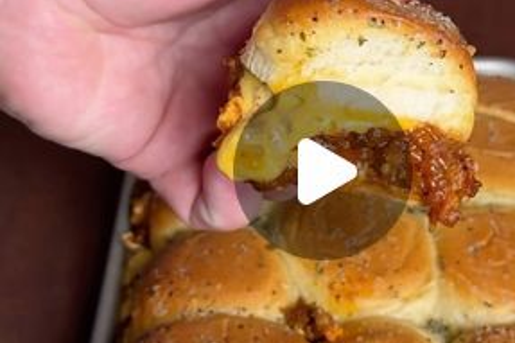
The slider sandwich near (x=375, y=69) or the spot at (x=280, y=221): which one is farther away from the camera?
The spot at (x=280, y=221).
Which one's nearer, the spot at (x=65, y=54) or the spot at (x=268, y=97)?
The spot at (x=268, y=97).
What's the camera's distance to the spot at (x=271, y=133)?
43.8cm.
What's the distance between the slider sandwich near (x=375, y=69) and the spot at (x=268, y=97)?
2.9cm.
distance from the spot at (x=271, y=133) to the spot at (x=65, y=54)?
10.9cm.
